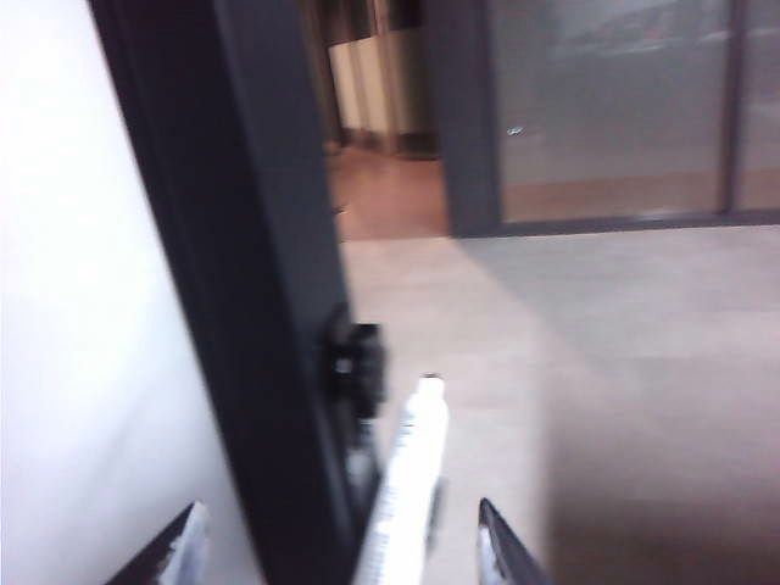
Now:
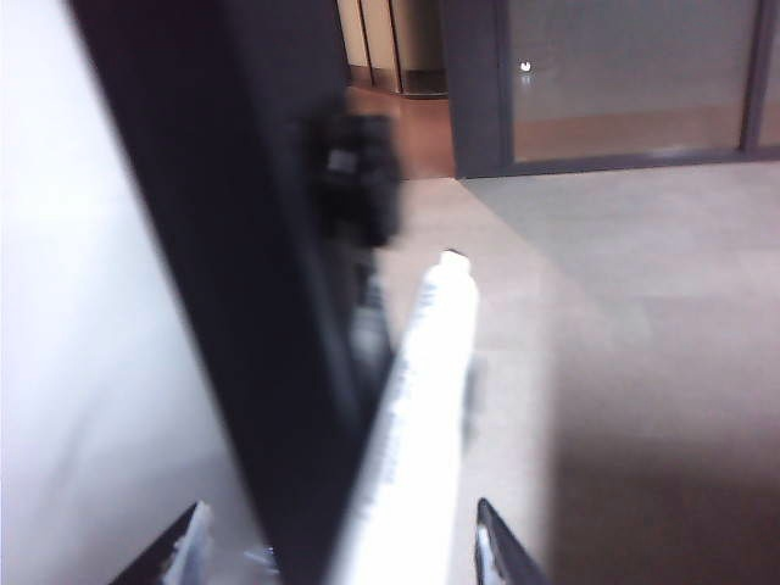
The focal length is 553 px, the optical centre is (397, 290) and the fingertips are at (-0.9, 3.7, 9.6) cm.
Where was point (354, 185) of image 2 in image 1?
[353, 381]
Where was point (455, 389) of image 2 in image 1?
[422, 513]
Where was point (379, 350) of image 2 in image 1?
[368, 469]
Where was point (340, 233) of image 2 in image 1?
[341, 401]
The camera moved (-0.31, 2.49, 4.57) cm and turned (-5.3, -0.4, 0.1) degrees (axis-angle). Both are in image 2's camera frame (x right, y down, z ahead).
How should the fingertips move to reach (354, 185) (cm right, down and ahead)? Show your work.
Same point in image 1: (353, 381)
Lens distortion: small
With the camera's turn undone = (353, 381) rotated by (5.3, 0.4, -0.1) degrees = (357, 329)
Disparity in y = 329 − 185 = 144 px
Pixels from centre = 329 − 290 = 39 px
Depth = (focal length × move down − pixels from centre × move ahead) / disparity = (553 × 2.49 − 39 × 4.57) / 144 = (1376.97 − 178.23) / 144 = 1198.74 / 144 = 8.3 cm
Right of the camera = (x − centre x) × depth / focal length = (354 − 397) × 8.3 / 553 = -0.6 cm
Down from the camera = (y − centre y) × depth / focal length = (185 − 290) × 8.3 / 553 = -1.6 cm
Offset = (right, down, depth) − fingertips = (-0.6, -1.6, 8.3) − (-0.9, 3.7, 9.6) = (0.3, -5.3, -1.3) cm
Between the fingers? no
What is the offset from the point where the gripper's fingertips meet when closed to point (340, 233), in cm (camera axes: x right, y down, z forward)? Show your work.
Same point in image 1: (341, 401)
Lens distortion: small
With the camera's turn undone = (341, 401) rotated by (5.3, 0.4, -0.1) degrees = (346, 349)
Disparity in y = 349 − 233 = 116 px
Pixels from centre = 349 − 290 = 59 px
Depth = (focal length × move down − pixels from centre × move ahead) / disparity = (553 × 2.49 − 59 × 4.57) / 116 = (1376.97 − 269.63) / 116 = 1107.34 / 116 = 9.5 cm
Right of the camera = (x − centre x) × depth / focal length = (340 − 397) × 9.5 / 553 = -1.0 cm
Down from the camera = (y − centre y) × depth / focal length = (233 − 290) × 9.5 / 553 = -1.0 cm
Offset = (right, down, depth) − fingertips = (-1.0, -1.0, 9.5) − (-0.9, 3.7, 9.6) = (-0.1, -4.7, -0.1) cm
Between the fingers? no
